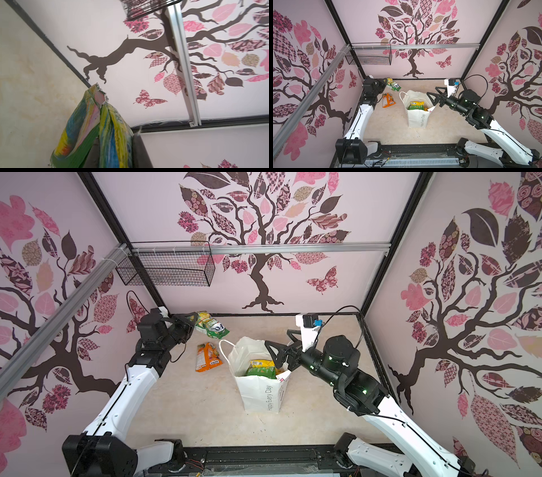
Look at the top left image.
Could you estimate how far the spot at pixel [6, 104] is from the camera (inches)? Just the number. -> 11.5
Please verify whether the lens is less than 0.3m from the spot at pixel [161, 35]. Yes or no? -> No
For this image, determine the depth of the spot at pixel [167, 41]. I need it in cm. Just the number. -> 49.3
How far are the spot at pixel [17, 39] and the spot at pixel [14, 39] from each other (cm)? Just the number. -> 1.0
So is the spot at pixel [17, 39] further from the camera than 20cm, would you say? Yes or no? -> Yes
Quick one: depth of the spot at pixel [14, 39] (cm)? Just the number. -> 32.3
